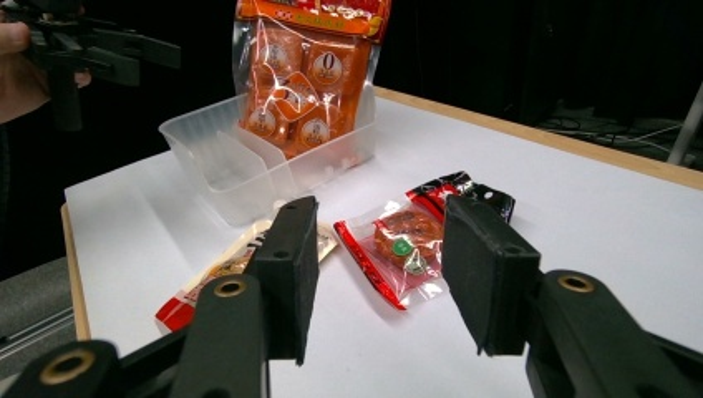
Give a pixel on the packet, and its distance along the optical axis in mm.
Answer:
(407, 244), 302 mm

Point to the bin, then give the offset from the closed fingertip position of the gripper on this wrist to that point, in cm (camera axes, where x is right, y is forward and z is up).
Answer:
(241,156), offset (-13.9, 31.6, 5.7)

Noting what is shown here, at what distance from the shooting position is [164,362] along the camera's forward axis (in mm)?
62

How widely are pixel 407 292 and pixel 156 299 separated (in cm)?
21.8

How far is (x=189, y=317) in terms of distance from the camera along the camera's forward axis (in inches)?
11.27

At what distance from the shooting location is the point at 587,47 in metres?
1.84

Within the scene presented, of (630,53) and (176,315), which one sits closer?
(176,315)

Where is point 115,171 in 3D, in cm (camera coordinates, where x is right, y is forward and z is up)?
(-35.3, 53.7, 4.1)

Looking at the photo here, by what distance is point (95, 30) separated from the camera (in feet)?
1.18

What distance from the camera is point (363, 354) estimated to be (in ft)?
0.82

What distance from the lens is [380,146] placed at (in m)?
0.50

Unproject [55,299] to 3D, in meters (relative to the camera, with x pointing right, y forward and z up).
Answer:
(-1.074, 1.300, -0.365)

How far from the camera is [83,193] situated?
1.625 ft

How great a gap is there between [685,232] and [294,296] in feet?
1.23

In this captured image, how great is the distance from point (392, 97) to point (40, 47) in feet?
1.74

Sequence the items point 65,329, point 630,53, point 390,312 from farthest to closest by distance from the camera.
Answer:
point 630,53
point 65,329
point 390,312

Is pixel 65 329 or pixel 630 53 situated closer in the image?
pixel 65 329

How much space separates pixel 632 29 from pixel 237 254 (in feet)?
6.95

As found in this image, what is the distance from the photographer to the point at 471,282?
0.267 feet
